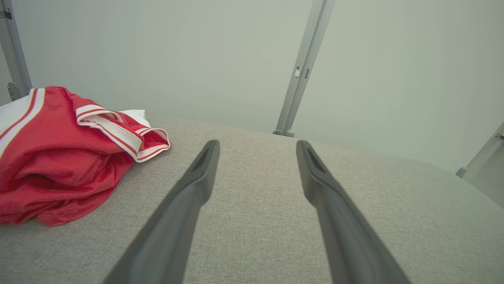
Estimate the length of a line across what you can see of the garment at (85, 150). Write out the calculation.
Physical span ≈ 13.1 cm
Endpoints: (85, 98), (85, 214)
Apparent span = 214 - 98 = 116 px
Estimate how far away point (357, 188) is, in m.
0.353
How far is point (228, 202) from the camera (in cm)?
26.8
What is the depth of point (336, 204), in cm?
6.9
